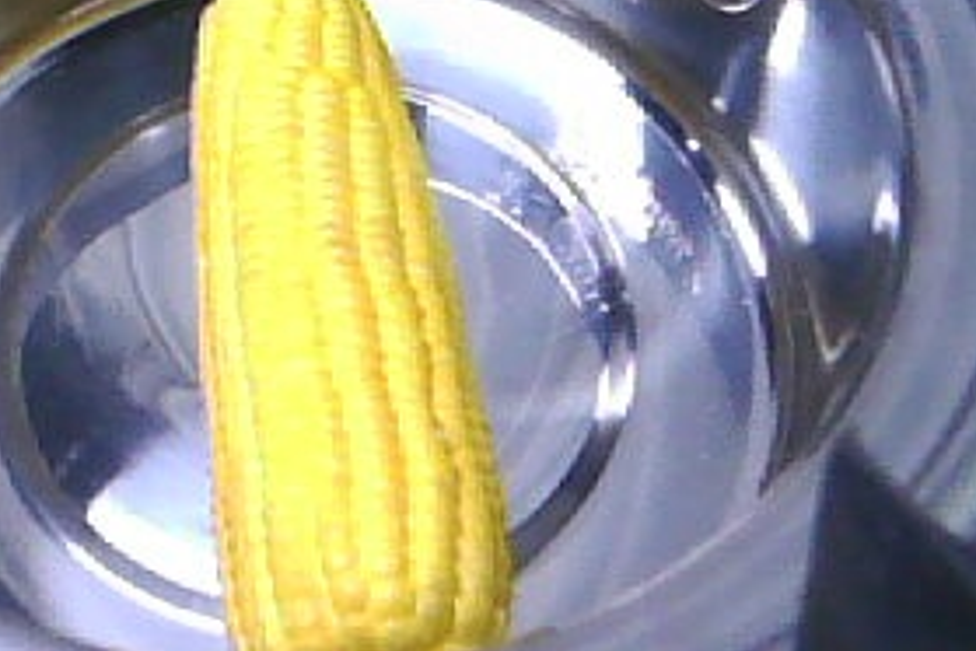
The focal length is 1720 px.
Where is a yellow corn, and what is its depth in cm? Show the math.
Location: (330, 316)
Opposite edges: (196, 300), (456, 272)
Apparent size = sqrt((456 - 196)^2 + (300 - 272)^2) = 262 px
Real size: about 4.8 cm
Depth = focal length * real size / apparent size = 1720 * 4.8 / 262 = 31.5 cm
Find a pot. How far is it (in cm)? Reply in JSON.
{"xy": [907, 36], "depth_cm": 28.7}
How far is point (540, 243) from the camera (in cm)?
36.7
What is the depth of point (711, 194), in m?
0.35
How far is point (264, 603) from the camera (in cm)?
27.0
